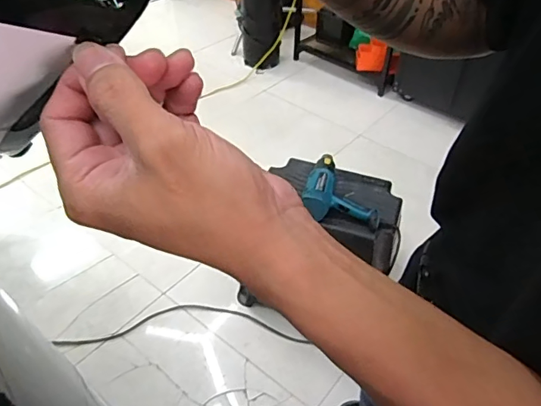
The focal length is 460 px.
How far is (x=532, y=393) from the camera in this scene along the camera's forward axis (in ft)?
0.71

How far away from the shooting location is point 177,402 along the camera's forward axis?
1.26 meters

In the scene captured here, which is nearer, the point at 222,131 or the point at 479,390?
the point at 479,390

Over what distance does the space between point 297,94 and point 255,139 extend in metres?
0.44

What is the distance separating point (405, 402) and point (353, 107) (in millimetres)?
2109

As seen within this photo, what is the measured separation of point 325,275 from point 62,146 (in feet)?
0.39

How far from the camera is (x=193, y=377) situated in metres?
1.31

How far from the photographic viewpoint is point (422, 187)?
1829 mm

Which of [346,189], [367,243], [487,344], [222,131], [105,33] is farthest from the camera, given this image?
[222,131]

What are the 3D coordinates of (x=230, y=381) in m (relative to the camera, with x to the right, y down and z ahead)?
(-0.111, 0.496, 1.291)

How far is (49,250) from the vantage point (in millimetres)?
1583

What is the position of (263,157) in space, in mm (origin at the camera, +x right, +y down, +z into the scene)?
(-27, -191, 1947)

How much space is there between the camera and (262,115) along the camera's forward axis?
2.14m

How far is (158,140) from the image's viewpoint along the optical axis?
168 millimetres

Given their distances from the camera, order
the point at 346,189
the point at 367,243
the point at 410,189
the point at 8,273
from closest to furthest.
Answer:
1. the point at 367,243
2. the point at 346,189
3. the point at 8,273
4. the point at 410,189

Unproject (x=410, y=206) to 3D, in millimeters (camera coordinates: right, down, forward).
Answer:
(541, 15, 1768)

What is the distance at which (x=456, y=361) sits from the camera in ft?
0.68

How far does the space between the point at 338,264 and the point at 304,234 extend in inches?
0.82

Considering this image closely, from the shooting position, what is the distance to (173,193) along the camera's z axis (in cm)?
17.2

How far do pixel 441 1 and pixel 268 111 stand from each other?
188.2 cm

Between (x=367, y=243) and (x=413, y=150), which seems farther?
(x=413, y=150)

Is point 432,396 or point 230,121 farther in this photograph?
point 230,121

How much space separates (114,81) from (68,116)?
3.5 centimetres
